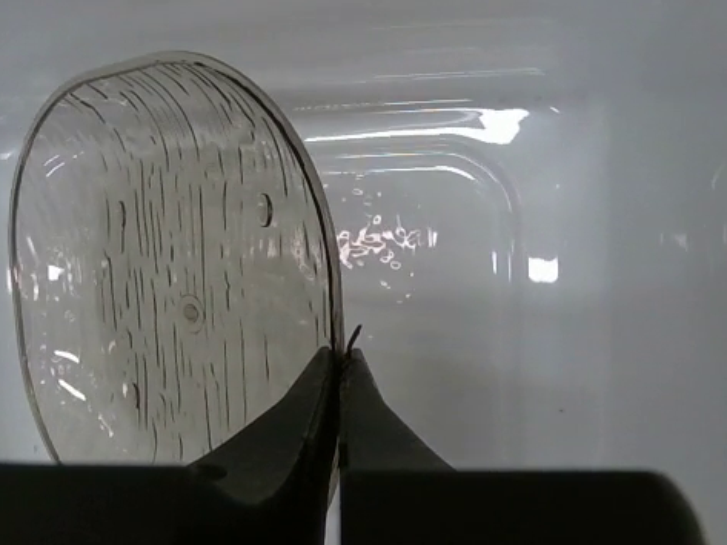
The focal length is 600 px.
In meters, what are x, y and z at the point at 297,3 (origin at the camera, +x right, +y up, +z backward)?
(-0.025, 0.102, -0.231)

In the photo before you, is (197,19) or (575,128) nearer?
(575,128)

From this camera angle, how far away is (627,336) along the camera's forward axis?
218 mm

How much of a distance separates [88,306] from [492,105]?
153 mm

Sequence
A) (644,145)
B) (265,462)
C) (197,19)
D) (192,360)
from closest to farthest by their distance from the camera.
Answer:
(265,462)
(192,360)
(644,145)
(197,19)

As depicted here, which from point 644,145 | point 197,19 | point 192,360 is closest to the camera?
point 192,360

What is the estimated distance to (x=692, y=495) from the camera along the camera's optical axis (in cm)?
21.9

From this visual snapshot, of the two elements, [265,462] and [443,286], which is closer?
[265,462]

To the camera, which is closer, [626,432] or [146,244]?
[146,244]

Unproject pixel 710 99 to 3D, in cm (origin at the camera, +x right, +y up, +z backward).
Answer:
(11.9, 5.9, -20.6)

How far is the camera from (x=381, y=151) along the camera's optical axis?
227mm

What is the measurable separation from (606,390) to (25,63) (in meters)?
0.272

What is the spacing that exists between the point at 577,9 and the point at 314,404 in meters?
0.177

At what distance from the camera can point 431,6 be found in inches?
8.66

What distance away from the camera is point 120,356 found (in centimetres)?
18.3

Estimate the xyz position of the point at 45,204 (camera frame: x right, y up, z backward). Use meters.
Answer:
(-0.102, 0.022, -0.192)

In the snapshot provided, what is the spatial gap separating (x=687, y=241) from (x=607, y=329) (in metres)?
0.041

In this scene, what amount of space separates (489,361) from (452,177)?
0.231 ft

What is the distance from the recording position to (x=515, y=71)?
0.703ft

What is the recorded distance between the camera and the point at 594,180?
0.214 m

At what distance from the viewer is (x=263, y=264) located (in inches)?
6.61

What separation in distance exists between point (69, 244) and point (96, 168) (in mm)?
26

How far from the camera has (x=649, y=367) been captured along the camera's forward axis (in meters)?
0.218
